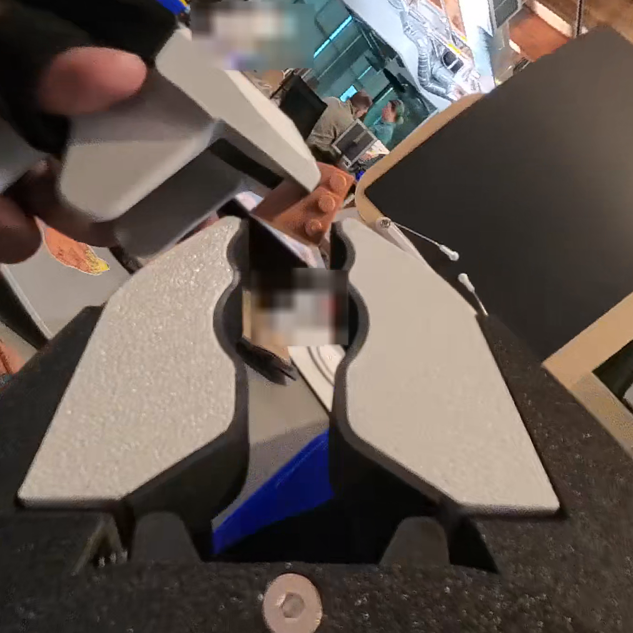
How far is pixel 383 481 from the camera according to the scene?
0.238ft

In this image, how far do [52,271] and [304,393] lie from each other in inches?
10.82

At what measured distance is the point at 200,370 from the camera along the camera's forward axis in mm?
82

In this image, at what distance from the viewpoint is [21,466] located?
67 millimetres

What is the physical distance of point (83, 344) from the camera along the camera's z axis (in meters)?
0.085

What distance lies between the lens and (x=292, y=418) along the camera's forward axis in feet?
1.499

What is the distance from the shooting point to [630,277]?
571 millimetres

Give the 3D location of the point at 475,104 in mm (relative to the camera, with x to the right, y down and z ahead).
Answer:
(201, -275, 625)

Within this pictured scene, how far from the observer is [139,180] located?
5.20 inches

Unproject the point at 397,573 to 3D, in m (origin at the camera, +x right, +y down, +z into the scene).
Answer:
(0.008, 0.026, 0.057)

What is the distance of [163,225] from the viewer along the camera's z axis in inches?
6.70

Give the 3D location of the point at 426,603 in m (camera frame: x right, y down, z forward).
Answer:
(0.011, 0.028, 0.055)

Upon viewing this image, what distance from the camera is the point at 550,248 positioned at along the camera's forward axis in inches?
23.12
